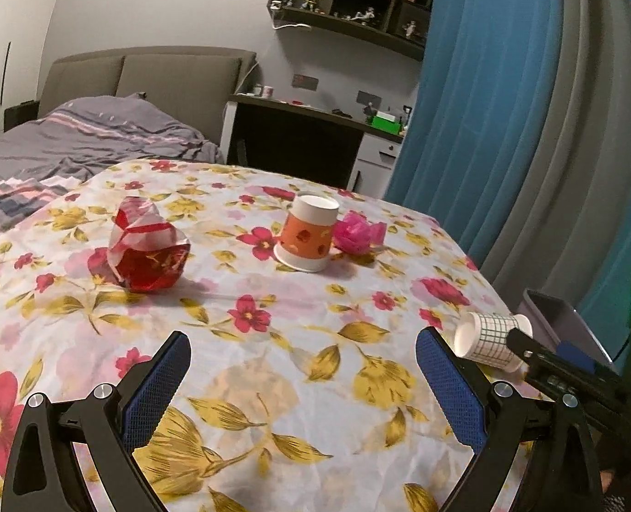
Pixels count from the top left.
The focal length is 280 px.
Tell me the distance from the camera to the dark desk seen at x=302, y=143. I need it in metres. 1.503 m.
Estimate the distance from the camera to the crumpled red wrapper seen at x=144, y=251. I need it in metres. 0.203 m.
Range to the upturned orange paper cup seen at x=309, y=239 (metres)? 0.314 m.
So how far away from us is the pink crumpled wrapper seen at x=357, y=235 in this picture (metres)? 0.361 m.
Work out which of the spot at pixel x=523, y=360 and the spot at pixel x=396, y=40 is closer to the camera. The spot at pixel x=523, y=360.
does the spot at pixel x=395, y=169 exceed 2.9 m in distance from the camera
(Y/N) N.
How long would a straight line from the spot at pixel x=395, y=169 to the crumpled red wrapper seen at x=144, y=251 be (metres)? 1.325 m.
